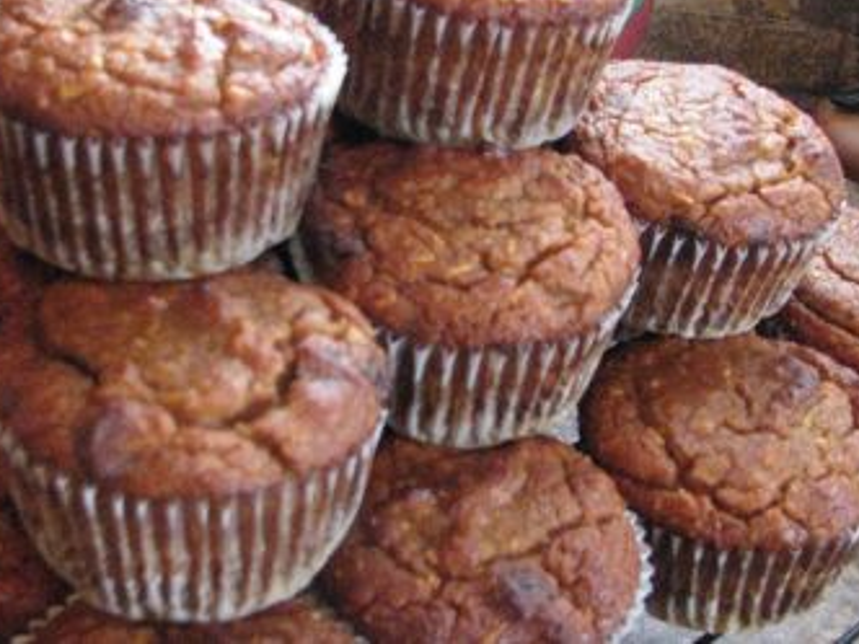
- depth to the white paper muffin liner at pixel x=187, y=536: 362 millimeters
